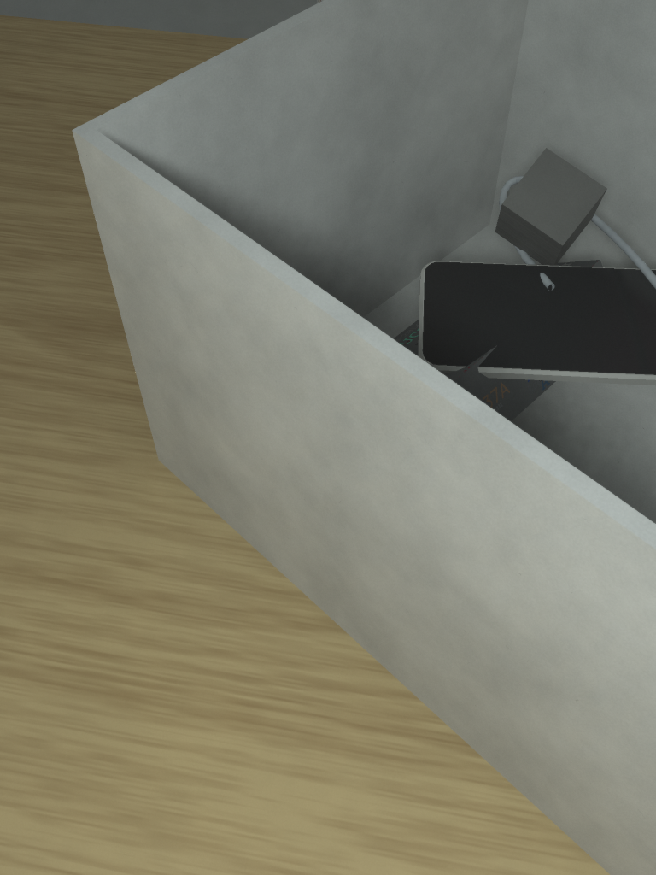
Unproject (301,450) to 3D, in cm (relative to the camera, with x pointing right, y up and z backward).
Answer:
(-1.1, -0.5, -37.4)

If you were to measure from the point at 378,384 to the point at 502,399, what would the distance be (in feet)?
0.614

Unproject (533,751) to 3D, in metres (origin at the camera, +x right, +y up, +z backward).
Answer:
(0.085, -0.130, -0.380)

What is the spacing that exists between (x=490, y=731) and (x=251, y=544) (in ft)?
0.535

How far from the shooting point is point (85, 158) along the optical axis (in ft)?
1.185

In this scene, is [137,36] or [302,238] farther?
[137,36]

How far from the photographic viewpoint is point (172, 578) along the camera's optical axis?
0.485 metres

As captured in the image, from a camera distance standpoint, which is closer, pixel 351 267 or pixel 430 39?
pixel 430 39

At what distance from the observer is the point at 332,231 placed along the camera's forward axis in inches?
20.19

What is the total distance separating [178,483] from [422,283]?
0.579ft

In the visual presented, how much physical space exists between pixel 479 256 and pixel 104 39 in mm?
413

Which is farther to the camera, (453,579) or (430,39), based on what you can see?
(430,39)

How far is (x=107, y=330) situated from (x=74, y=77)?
299 mm

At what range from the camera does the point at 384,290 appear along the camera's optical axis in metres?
0.595

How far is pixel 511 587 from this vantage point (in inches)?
12.29

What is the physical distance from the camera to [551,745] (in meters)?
0.364

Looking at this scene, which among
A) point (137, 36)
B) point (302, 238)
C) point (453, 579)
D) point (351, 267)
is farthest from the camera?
point (137, 36)

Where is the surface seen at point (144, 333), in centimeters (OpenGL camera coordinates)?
(-8.5, 4.8, -42.7)

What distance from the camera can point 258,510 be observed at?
45.5 centimetres

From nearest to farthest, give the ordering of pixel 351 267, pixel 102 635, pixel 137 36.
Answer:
1. pixel 102 635
2. pixel 351 267
3. pixel 137 36

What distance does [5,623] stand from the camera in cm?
47.0

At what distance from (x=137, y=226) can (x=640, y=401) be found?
0.330m

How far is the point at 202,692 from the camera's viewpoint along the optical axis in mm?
447
